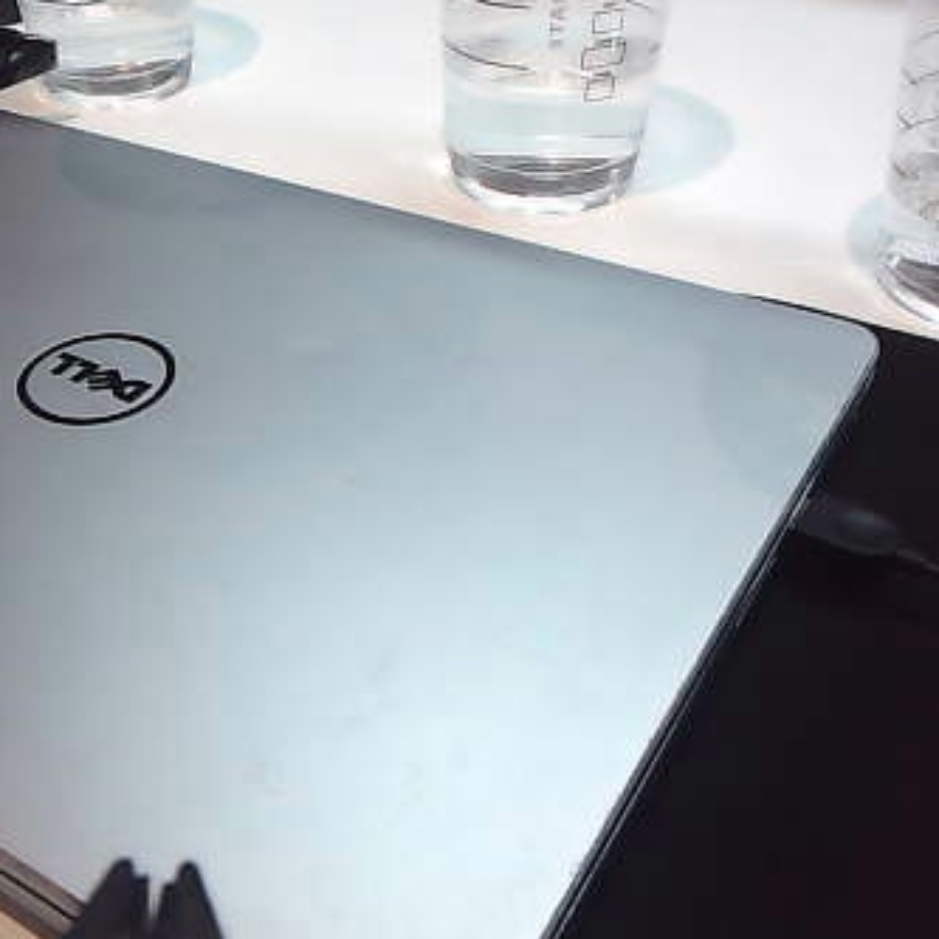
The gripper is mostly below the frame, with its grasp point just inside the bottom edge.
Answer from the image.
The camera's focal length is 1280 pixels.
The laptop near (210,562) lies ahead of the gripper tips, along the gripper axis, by 6 inches.
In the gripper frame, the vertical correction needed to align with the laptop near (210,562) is 3 inches down.
